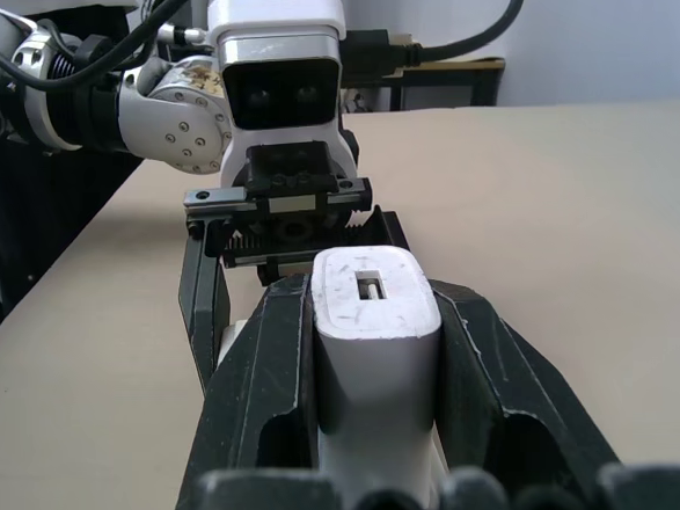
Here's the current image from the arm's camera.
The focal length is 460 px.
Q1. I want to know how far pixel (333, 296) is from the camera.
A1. Approx. 8.0 centimetres.

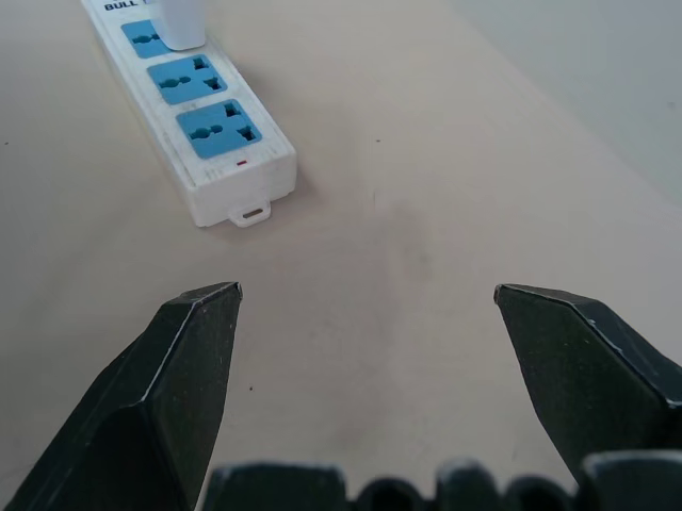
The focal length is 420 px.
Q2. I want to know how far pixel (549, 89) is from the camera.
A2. Approx. 31.4 centimetres.

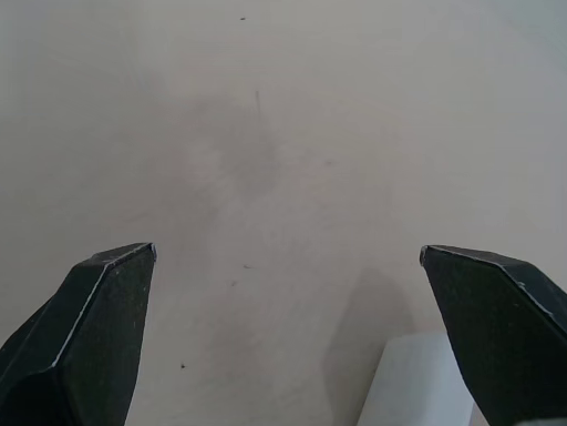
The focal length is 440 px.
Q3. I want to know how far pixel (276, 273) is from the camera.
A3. Approx. 17.6 centimetres.

